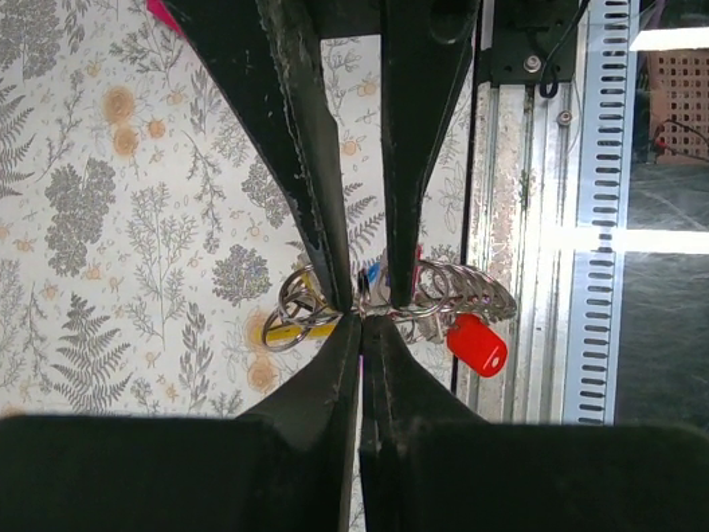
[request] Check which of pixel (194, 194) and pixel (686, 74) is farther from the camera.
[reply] pixel (194, 194)
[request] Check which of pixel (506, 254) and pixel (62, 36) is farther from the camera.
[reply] pixel (62, 36)
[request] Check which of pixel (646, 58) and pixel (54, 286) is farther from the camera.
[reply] pixel (54, 286)
